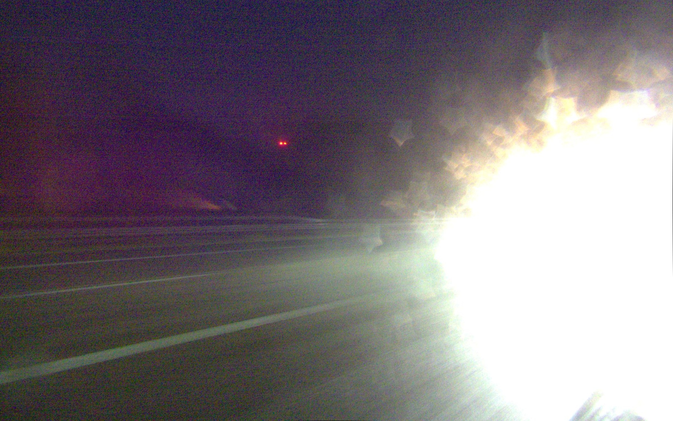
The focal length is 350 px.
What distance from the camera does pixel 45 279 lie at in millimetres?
7077

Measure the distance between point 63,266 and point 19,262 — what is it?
58.4 inches

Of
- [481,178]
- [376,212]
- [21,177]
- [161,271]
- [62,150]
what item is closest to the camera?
[161,271]

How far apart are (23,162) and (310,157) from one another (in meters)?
18.1

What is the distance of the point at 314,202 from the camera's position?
2959cm

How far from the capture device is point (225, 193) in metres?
26.8

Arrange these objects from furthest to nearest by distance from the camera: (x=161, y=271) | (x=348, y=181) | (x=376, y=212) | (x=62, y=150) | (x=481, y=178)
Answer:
1. (x=481, y=178)
2. (x=348, y=181)
3. (x=376, y=212)
4. (x=62, y=150)
5. (x=161, y=271)

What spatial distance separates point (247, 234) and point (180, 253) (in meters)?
6.36

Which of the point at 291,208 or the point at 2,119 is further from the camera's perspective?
the point at 291,208

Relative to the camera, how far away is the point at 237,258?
10.3m

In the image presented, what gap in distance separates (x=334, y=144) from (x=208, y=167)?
12704 mm

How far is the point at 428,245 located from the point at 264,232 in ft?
31.4

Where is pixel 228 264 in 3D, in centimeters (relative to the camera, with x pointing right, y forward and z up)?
(-278, 928, -149)

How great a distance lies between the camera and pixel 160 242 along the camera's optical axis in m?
14.0

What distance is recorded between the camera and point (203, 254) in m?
11.2

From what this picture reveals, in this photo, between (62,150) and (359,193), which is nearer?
(62,150)

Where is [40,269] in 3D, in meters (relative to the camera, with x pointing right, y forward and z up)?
(-6.98, 8.33, -1.44)

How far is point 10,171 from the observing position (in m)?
18.9

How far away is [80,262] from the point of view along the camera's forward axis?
9201 millimetres

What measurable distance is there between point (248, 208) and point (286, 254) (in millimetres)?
11960

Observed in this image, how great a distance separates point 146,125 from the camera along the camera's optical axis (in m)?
17.5

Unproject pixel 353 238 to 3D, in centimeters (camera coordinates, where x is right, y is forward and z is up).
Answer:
(109, 1796, -158)

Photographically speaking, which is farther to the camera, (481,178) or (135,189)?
(481,178)
